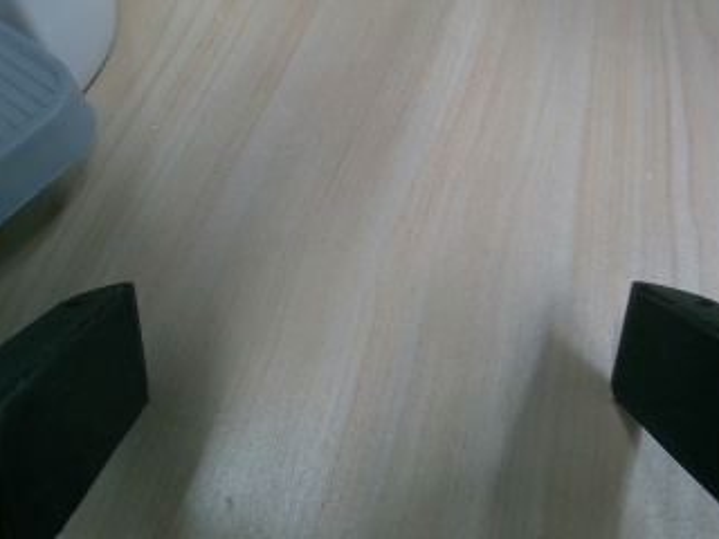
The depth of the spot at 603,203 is 12.2cm.
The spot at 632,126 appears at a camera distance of 13.4cm.
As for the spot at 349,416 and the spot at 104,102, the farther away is the spot at 104,102.
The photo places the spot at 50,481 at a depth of 5.9cm.
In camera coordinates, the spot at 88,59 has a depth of 12.3cm.
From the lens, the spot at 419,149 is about 12.6cm away.
